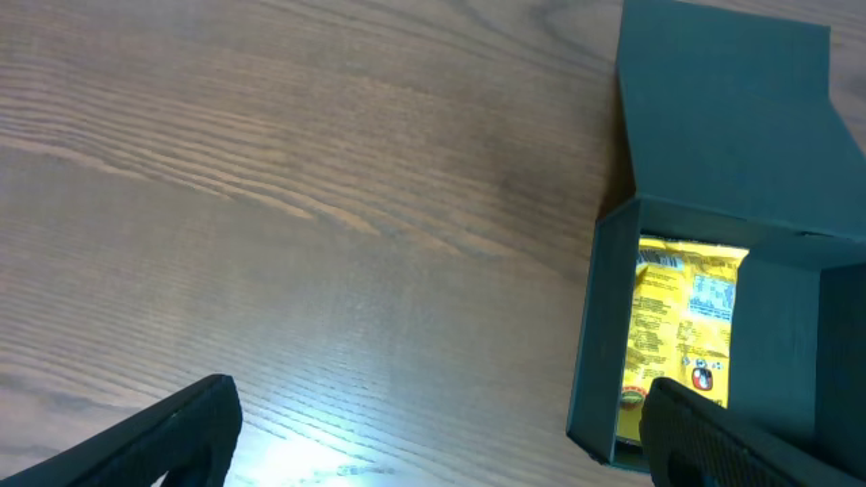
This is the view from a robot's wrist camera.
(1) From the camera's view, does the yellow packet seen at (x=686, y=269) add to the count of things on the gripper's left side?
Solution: No.
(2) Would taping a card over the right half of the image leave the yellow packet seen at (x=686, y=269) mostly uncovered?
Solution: No.
